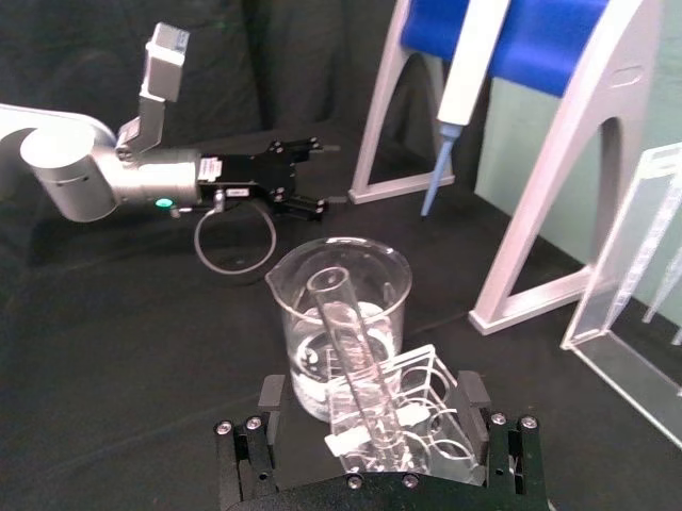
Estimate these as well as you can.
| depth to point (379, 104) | 53 cm |
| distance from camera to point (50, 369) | 37 cm |
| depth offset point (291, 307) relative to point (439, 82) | -27 cm |
